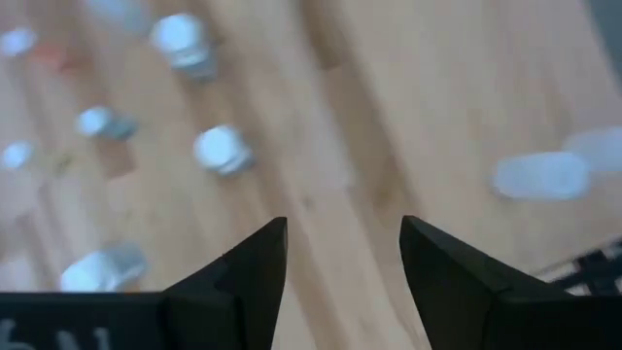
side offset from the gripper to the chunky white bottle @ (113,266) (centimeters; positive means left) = 23.5
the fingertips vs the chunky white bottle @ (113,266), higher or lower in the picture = higher
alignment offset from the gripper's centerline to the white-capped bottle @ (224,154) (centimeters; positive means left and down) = 10.4, 3.7
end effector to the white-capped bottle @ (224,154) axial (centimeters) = 21.9
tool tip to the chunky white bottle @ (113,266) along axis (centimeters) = 19.5
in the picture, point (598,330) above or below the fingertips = below
